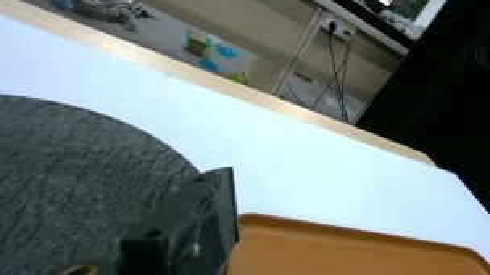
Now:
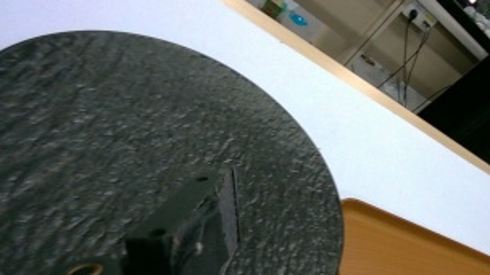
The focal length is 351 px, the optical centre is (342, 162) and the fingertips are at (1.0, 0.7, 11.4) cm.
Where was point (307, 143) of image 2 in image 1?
[187, 169]
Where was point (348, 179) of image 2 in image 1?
[250, 195]
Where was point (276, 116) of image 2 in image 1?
[149, 148]
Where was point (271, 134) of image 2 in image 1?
[145, 167]
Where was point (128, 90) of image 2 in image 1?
out of view
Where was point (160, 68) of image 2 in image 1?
out of view
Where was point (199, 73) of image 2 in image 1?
[48, 121]
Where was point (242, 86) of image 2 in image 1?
[105, 125]
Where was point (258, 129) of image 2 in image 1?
[128, 165]
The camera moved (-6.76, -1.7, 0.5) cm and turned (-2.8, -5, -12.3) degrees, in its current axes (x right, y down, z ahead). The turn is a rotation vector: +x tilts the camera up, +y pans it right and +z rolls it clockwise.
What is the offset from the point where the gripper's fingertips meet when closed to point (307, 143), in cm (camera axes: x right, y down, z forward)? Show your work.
In image 1: (187, 169)
Lens distortion: small
With the camera's turn undone = (187, 169) rotated by (2.8, 5, 12.3) degrees = (226, 123)
Disparity in x = 226 − 307 = -81 px
Pixels from centre = 226 − 342 = -116 px
Depth = (focal length × move right − pixels from centre × move ahead) ÷ disparity = (351 × (-6.76) − (-116) × 0.5) ÷ (-81) = (-2372.76 − (-58)) ÷ (-81) = -2314.76 ÷ (-81) = 28.6 cm
Right of the camera = (x − centre x) × depth ÷ focal length = (307 − 342) × 28.6 ÷ 351 = -2.9 cm
Down from the camera = (y − centre y) × depth ÷ focal length = (143 − 162) × 28.6 ÷ 351 = -1.5 cm
From the fingertips = (right, down, depth) − fingertips = (-2.9, -1.5, 28.6) − (1.0, 0.7, 11.4) = (-3.9, -2.2, 17.2) cm
Between the fingers? no
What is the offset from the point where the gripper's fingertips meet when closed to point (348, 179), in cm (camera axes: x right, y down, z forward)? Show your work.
In image 1: (250, 195)
Lens distortion: small
With the camera's turn undone = (250, 195) rotated by (2.8, 5, 12.3) degrees = (279, 161)
Disparity in x = 279 − 348 = -69 px
Pixels from centre = 279 − 342 = -63 px
Depth = (focal length × move right − pixels from centre × move ahead) ÷ disparity = (351 × (-6.76) − (-63) × 0.5) ÷ (-69) = (-2372.76 − (-31.5)) ÷ (-69) = -2341.26 ÷ (-69) = 33.9 cm
Right of the camera = (x − centre x) × depth ÷ focal length = (348 − 342) × 33.9 ÷ 351 = 0.6 cm
Down from the camera = (y − centre y) × depth ÷ focal length = (179 − 162) × 33.9 ÷ 351 = 1.6 cm
From the fingertips = (right, down, depth) − fingertips = (0.6, 1.6, 33.9) − (1.0, 0.7, 11.4) = (-0.4, 0.9, 22.5) cm
Between the fingers? no
